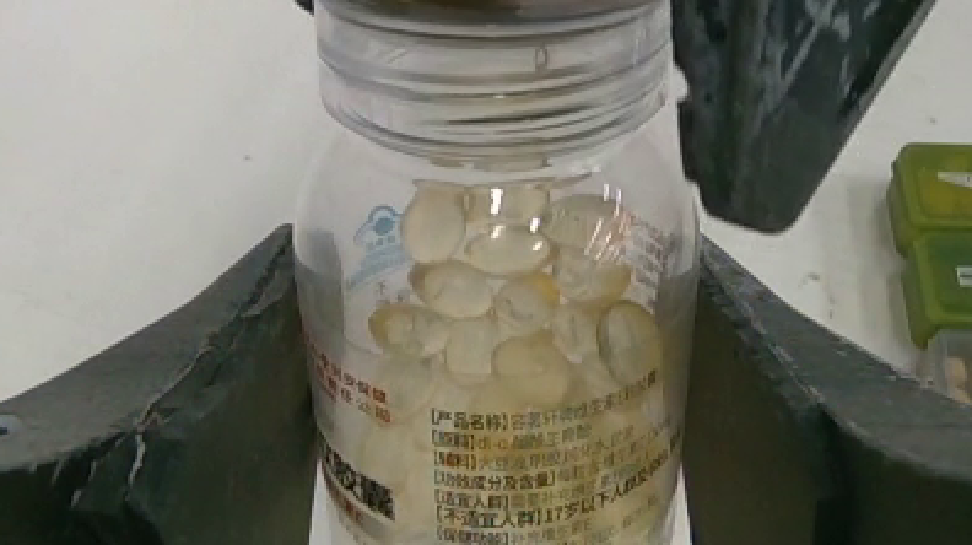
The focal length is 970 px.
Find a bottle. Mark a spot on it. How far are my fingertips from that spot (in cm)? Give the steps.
Where the fingertips would meet: at (505, 254), depth ≈ 14.9 cm
Bottle: at (499, 236), depth ≈ 9.9 cm
Forward = object depth - fingertip depth = 9.9 - 14.9 = -5.0 cm
Right of the fingertips ≈ -0.1 cm
Down from the fingertips ≈ -0.8 cm
Straight-line distance = √(forward² + right² + down²) = √((-5.0)² + (-0.1)² + (-0.8)²) = 5.1 cm
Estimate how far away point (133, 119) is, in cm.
34.0
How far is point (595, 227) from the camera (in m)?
0.102
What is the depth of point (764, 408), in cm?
8.8
